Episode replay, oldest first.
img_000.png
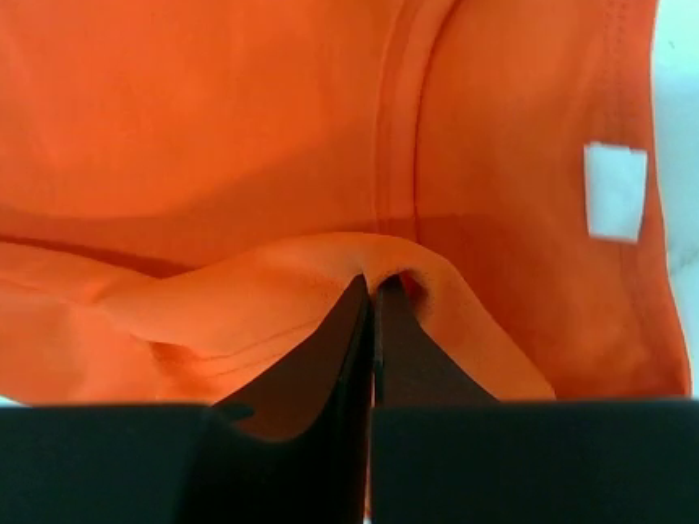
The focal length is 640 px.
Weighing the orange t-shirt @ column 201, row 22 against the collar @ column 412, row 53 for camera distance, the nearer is the collar.
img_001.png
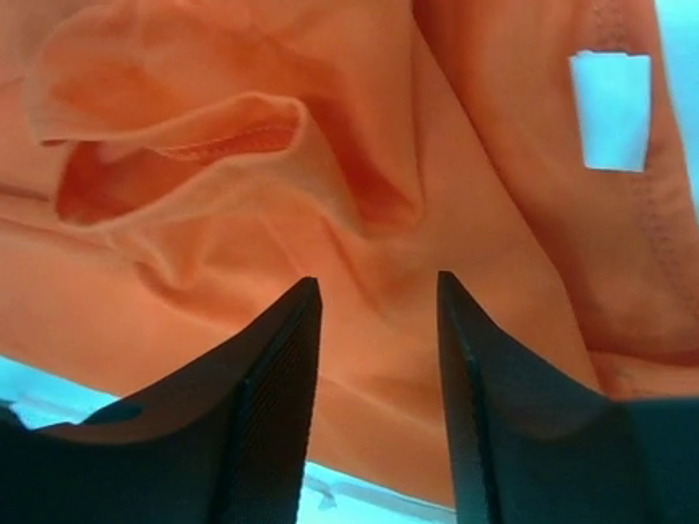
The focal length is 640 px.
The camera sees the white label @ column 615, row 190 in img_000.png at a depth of 18 cm.
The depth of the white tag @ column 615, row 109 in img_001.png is 14 cm.
